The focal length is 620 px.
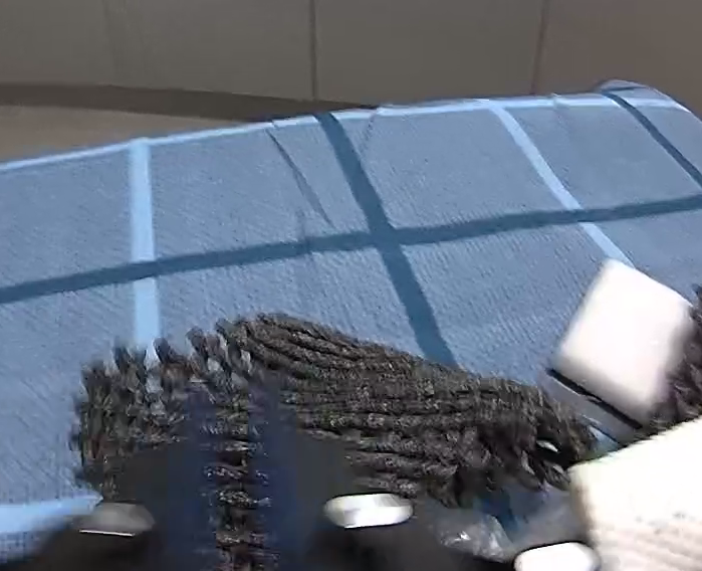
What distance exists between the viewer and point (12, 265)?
0.248 metres

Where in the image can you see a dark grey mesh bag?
(364, 387)

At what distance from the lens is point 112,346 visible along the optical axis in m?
0.220

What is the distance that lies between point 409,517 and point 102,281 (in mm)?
198

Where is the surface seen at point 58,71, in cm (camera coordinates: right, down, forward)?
(-63.5, -47.4, 120.4)

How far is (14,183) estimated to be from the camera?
0.288m

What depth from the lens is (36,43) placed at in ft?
3.787

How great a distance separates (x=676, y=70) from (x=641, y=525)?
113.3 centimetres

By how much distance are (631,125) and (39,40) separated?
123.7cm

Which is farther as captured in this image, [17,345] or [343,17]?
[343,17]

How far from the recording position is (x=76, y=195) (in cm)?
28.2

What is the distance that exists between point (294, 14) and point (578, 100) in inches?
32.23

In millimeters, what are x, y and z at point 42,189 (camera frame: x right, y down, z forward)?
(-156, -48, 285)

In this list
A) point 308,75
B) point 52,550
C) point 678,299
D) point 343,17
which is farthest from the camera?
point 308,75

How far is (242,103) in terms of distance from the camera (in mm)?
1213

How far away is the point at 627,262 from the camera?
272mm

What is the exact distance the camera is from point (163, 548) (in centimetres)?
7.3

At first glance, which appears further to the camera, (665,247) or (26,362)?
(665,247)
